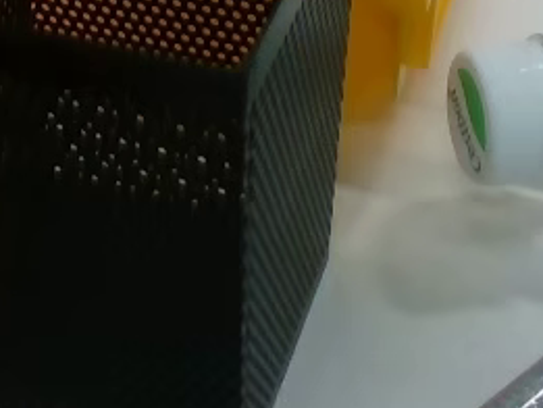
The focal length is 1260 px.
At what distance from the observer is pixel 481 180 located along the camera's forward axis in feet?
0.948

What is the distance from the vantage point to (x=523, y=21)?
367 mm

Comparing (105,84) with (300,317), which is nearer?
(105,84)

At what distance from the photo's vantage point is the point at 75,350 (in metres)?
0.230

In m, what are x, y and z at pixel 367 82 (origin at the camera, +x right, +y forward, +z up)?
(0.022, 0.289, 0.028)

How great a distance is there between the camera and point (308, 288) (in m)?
0.278

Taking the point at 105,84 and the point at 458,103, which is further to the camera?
the point at 458,103

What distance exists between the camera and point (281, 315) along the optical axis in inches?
9.86

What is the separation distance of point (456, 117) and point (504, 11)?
0.086 metres

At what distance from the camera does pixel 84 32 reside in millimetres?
265

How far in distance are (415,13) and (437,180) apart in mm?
58

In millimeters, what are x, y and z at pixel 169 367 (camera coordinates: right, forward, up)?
(-18, 226, -29)

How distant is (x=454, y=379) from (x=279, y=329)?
0.149 feet

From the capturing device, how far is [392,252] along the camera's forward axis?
0.300 meters

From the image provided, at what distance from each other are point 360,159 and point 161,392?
111 mm

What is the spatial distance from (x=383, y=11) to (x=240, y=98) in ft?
0.335

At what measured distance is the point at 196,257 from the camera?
0.204 meters

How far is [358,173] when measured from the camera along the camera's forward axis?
0.319 metres

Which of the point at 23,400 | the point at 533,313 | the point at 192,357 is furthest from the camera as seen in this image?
the point at 533,313

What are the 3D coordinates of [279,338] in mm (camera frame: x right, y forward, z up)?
(2, 255, -27)

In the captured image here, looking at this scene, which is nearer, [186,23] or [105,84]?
[105,84]

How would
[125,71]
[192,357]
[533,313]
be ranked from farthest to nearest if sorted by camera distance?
[533,313] > [192,357] > [125,71]
